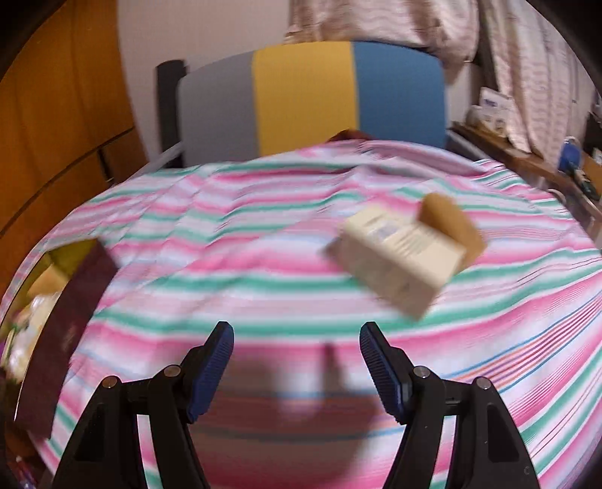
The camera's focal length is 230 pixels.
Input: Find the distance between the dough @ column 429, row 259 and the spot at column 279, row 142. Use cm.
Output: I can't find the dough in this picture.
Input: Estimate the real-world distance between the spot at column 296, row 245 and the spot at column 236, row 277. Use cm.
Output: Somewhere around 6.6 centimetres.
